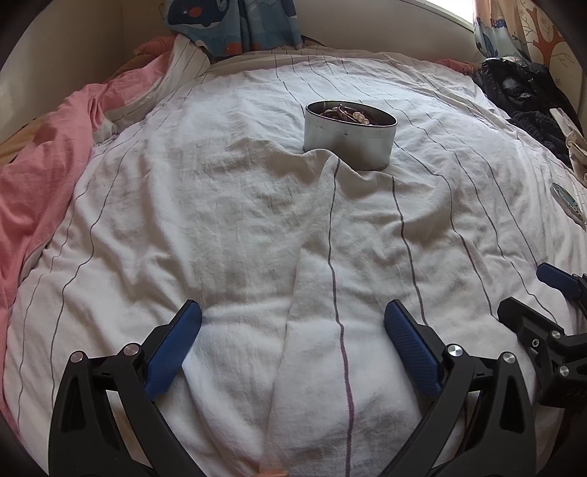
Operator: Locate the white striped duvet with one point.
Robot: x=228, y=205
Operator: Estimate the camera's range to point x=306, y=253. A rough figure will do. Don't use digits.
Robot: Thirteen centimetres.
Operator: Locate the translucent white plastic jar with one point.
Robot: Not in the image.
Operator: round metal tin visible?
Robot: Yes.
